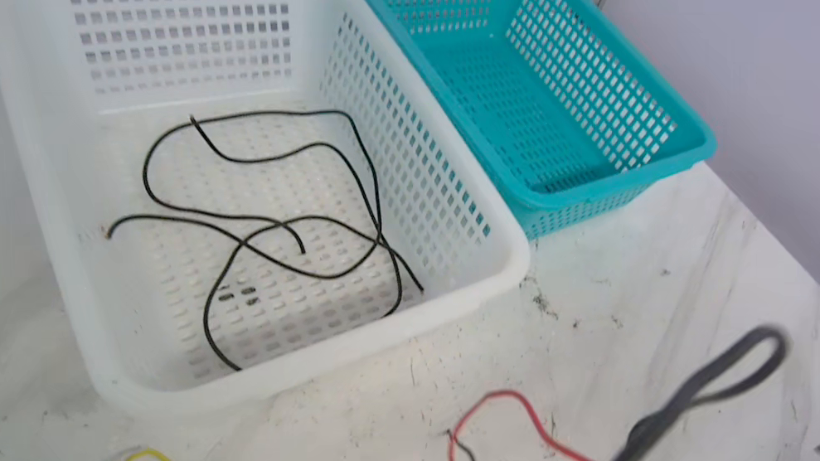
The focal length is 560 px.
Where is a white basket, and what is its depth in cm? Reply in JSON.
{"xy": [124, 50], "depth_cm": 44.8}
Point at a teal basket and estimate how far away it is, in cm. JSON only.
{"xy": [572, 118], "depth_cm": 65.6}
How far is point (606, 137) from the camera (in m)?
0.629
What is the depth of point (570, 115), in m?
0.658
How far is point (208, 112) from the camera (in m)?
0.497
